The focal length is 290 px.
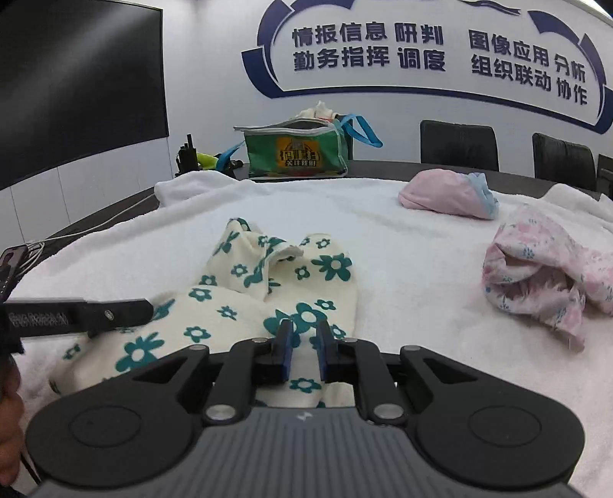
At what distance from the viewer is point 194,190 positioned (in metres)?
0.542

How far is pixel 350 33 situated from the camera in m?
2.005

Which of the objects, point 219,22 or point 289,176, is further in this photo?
point 219,22

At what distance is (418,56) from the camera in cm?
194.2

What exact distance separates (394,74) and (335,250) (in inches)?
102.42

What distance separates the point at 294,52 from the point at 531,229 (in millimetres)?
2847

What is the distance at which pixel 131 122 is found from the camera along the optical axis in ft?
6.241

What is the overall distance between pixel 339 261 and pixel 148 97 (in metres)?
2.706

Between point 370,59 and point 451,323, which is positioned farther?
point 370,59

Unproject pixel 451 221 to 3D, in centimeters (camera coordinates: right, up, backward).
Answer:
(22.2, 5.8, -39.3)

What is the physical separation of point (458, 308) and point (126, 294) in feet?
1.090

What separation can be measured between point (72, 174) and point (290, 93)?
6.774ft

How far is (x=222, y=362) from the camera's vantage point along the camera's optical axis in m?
0.087

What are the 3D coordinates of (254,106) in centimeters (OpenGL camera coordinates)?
(-51.9, 156.8, -258.9)

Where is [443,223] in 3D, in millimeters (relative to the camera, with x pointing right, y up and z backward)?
(202, 54, -386)

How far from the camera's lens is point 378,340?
19.6cm

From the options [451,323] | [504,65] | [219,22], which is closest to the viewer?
[451,323]

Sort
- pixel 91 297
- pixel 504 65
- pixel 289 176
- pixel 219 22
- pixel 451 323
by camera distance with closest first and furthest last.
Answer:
1. pixel 451 323
2. pixel 91 297
3. pixel 289 176
4. pixel 504 65
5. pixel 219 22

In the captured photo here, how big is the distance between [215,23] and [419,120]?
2400mm

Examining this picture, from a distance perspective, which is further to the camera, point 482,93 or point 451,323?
point 482,93

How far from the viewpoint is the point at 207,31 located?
7.421 ft

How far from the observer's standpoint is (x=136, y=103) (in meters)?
1.893

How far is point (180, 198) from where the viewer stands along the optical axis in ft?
1.723
